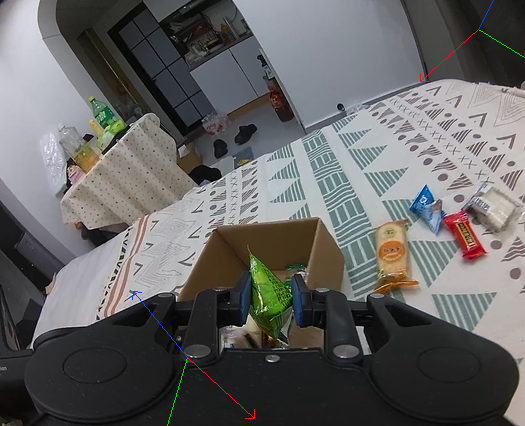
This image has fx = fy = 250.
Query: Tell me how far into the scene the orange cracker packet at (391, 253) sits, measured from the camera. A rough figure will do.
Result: roughly 10 inches
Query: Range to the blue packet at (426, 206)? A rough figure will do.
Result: roughly 11 inches
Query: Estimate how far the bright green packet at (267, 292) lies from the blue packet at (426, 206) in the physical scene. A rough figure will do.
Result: roughly 10 inches
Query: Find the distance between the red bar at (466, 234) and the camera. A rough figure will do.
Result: roughly 9 inches
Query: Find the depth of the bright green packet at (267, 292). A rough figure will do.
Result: roughly 5 inches
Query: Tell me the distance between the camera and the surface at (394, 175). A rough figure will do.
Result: roughly 15 inches
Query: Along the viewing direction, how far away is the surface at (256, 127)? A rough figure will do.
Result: roughly 84 inches
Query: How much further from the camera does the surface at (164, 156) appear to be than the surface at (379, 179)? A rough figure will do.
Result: roughly 21 inches
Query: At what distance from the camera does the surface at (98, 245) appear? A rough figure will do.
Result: roughly 54 inches
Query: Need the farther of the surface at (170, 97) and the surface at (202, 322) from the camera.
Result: the surface at (170, 97)
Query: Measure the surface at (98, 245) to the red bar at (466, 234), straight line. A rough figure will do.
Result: roughly 68 inches
